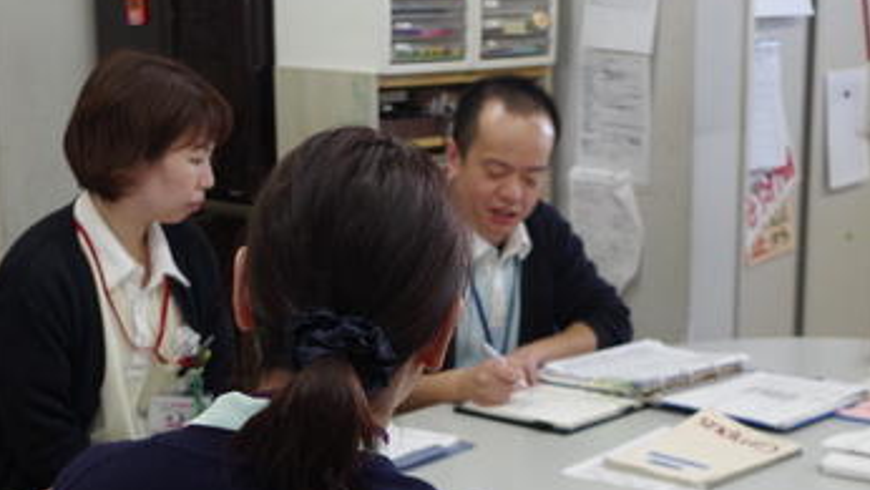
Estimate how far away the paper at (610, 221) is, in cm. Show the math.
Edge pixels: (595, 166), (622, 293)
Physical size ≈ 31.0 cm
Apparent size = √((622 − 595)² + (293 − 166)²) = 130 px
Focal length ≈ 1630 px
Depth = focal length × physical size ÷ apparent size = 1630 × 31.0 ÷ 130 = 388.7 cm
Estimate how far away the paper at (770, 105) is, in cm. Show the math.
Edge pixels: (770, 39), (769, 171)
Physical size ≈ 32.3 cm
Apparent size = √((770 − 769)² + (171 − 39)²) = 132 px
Depth = focal length × physical size ÷ apparent size = 1630 × 32.3 ÷ 132 = 398.9 cm
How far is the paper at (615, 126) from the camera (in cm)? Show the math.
Edge pixels: (645, 56), (639, 186)
Physical size ≈ 30.8 cm
Apparent size = √((645 − 639)² + (186 − 56)²) = 130 px
Depth = focal length × physical size ÷ apparent size = 1630 × 30.8 ÷ 130 = 386.2 cm
